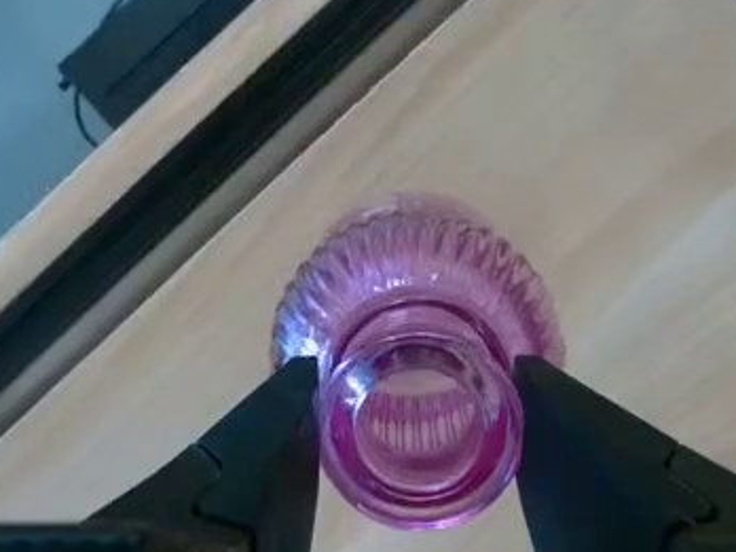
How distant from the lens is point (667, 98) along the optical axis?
235 mm

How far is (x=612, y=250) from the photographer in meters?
0.237

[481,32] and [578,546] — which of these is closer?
[578,546]

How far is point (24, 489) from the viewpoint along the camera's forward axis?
231 millimetres

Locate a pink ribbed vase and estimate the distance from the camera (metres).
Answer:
(409, 288), 0.115 metres

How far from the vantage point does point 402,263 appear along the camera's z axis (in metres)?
0.118

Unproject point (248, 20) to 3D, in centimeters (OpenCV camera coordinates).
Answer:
(-4.4, -9.4, 24.9)

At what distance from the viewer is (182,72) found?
0.257 meters

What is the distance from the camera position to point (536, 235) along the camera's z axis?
23.6 centimetres

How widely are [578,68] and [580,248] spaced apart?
61mm

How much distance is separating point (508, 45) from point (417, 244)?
0.456ft

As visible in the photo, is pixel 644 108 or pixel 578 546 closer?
pixel 578 546

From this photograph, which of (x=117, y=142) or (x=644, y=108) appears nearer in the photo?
(x=644, y=108)

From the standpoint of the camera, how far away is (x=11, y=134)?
1.007 metres

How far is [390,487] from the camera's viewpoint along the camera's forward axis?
0.335 feet

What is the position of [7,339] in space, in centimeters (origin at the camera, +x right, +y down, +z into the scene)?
(-13.1, 2.3, 24.6)

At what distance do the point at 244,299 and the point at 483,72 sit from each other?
11.1cm

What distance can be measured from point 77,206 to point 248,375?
93 mm
